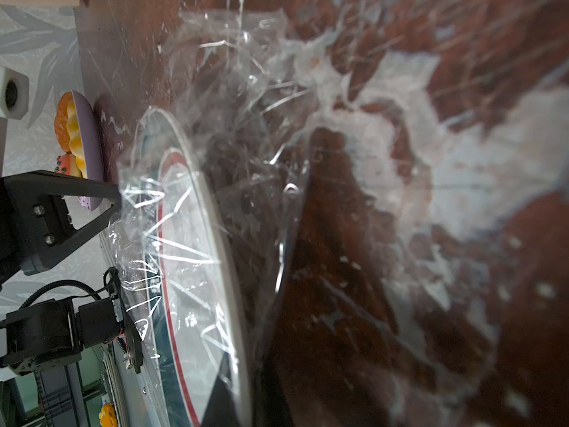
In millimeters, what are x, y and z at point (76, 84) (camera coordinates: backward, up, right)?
(-524, 264, -457)

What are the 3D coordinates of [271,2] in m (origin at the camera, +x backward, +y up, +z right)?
(-0.084, 0.062, -0.005)

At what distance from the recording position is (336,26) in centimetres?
7.0

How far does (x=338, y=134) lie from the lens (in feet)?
0.244

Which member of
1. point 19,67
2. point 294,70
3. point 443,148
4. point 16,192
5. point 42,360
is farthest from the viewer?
point 19,67

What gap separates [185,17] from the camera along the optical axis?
0.416 feet

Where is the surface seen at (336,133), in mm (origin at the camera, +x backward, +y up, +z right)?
(-75, 20, 13)

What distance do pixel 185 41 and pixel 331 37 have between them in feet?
0.314

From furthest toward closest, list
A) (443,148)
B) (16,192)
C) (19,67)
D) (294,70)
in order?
(19,67), (16,192), (294,70), (443,148)

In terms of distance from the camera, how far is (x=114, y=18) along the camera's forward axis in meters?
0.231

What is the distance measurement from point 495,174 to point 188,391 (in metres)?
0.172

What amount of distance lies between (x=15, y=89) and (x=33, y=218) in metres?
0.092

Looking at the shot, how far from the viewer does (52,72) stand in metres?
0.491

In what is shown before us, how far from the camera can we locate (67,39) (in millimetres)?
493

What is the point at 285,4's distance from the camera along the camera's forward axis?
0.080 meters

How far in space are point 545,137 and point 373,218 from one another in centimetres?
3.2

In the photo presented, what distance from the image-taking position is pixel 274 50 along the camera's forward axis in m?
0.086

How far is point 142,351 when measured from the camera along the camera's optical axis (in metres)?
0.367

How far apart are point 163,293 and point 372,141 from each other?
165 millimetres

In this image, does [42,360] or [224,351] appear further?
[42,360]

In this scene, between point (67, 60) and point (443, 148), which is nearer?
point (443, 148)

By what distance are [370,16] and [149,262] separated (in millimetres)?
189
